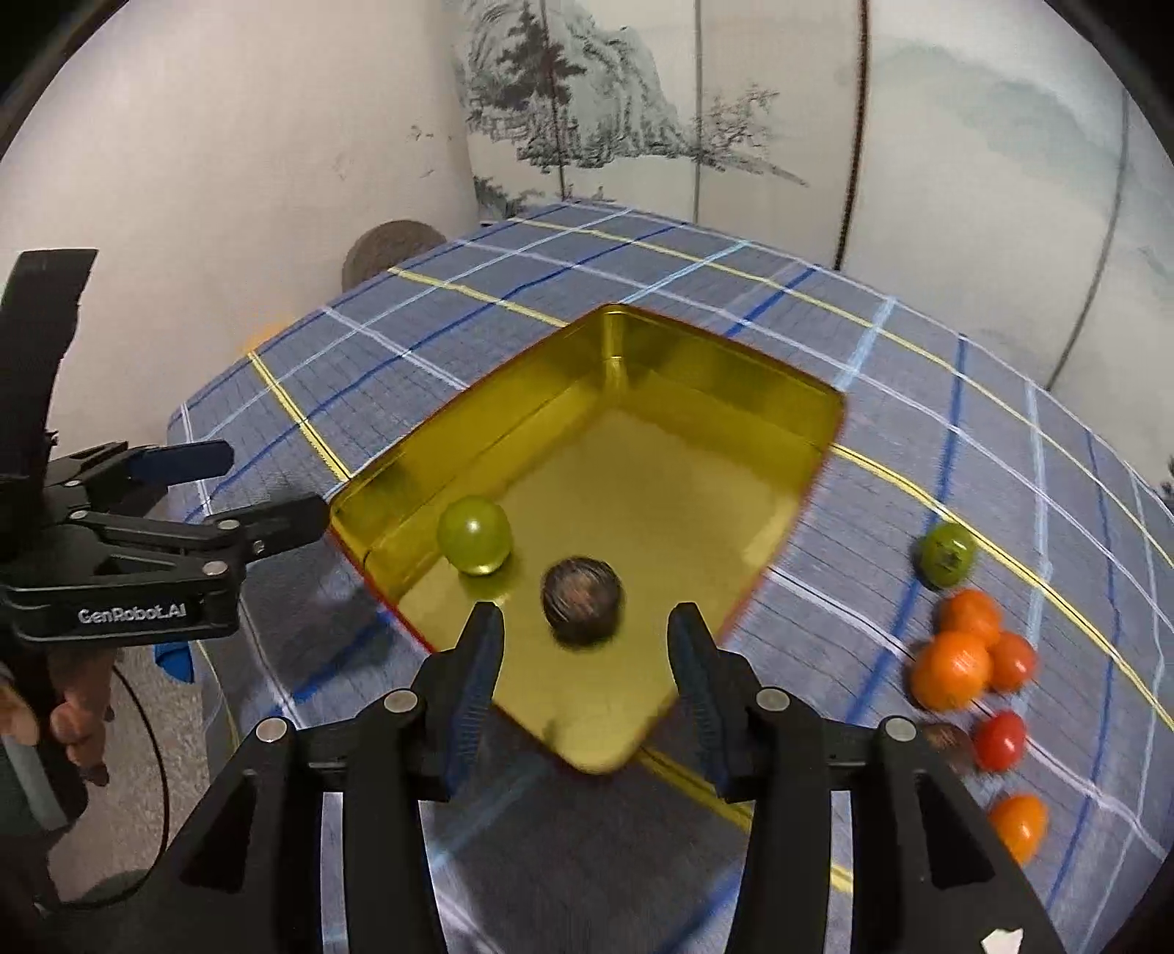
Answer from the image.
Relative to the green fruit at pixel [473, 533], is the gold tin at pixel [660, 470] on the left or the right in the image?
right
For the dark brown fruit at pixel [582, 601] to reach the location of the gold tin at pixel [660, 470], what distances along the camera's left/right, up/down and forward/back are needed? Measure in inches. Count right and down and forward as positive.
[1.8, -2.3, 2.8]
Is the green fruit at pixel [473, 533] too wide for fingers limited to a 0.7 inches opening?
Yes.
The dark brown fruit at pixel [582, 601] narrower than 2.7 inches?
Yes.
